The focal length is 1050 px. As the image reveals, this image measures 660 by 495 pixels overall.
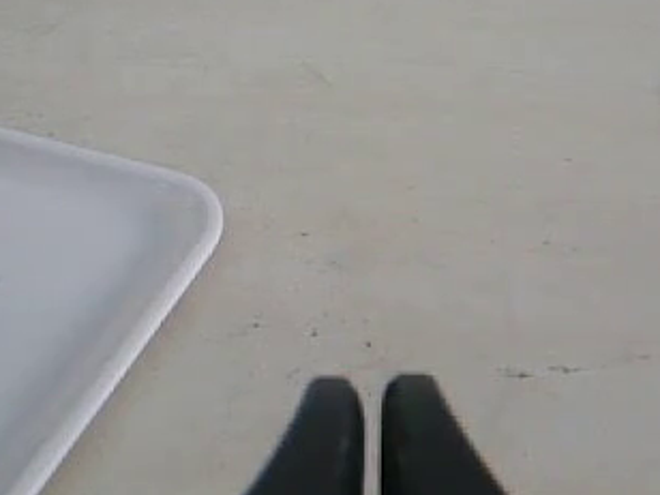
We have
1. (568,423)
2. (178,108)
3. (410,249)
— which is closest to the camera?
(568,423)

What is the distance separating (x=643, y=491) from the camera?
0.31m

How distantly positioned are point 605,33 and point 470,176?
0.14 meters

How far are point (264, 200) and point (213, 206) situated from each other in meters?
0.02

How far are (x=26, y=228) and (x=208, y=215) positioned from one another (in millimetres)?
68

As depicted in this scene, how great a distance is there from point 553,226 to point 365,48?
0.499 feet

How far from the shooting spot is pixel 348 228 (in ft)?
1.32

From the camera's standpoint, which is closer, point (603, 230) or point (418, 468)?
point (418, 468)

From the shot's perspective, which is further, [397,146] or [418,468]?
[397,146]

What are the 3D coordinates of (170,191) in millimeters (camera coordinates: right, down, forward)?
(-62, -22, 412)

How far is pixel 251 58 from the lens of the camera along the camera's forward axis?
49.6 cm

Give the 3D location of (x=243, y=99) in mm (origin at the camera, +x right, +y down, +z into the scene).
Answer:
(-39, -66, 469)

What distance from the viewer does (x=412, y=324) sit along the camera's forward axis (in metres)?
0.36

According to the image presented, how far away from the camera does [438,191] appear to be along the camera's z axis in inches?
16.51

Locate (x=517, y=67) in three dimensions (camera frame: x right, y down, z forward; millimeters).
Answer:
(89, -85, 493)

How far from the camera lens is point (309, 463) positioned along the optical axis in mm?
96

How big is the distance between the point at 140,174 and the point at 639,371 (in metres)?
0.20

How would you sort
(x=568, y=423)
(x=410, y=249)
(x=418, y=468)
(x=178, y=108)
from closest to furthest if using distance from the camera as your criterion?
(x=418, y=468) → (x=568, y=423) → (x=410, y=249) → (x=178, y=108)

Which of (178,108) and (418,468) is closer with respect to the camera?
(418,468)

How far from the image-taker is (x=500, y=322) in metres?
0.36

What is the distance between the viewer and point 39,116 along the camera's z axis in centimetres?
45.8

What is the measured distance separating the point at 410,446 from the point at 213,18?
1.485 ft

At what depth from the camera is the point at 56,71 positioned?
486 mm
